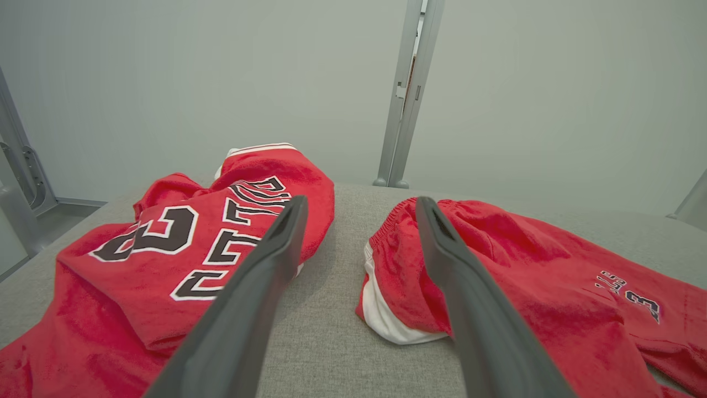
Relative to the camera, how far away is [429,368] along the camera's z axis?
20.0 centimetres

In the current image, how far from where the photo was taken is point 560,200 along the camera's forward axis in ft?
2.700

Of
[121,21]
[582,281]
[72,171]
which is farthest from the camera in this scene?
[72,171]

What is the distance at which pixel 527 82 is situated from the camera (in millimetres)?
667

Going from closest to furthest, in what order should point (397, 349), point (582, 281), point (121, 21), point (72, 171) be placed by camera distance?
point (397, 349) < point (582, 281) < point (121, 21) < point (72, 171)

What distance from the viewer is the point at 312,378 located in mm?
186

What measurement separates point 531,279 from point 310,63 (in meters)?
0.627

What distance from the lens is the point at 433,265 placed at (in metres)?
0.086

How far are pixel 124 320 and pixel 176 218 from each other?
0.237 ft

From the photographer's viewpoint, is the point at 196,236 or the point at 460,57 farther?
the point at 460,57

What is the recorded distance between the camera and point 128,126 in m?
0.708

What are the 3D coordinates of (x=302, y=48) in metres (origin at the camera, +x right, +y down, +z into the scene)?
(-0.124, -0.335, 0.630)

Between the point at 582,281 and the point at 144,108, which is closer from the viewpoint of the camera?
the point at 582,281

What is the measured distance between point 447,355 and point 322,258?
14.2 centimetres

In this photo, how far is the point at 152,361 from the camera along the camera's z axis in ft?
0.529

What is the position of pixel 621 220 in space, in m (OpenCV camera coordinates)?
(0.484, 0.053, 0.472)

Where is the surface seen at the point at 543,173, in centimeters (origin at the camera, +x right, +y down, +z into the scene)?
(55.2, -5.2, 78.2)

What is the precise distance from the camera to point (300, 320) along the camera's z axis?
22.0cm

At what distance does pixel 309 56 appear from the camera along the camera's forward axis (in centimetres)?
63.8

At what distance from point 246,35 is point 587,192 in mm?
1054

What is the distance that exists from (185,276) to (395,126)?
629mm

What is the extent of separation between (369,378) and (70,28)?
37.59 inches

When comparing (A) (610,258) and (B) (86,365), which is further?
(A) (610,258)
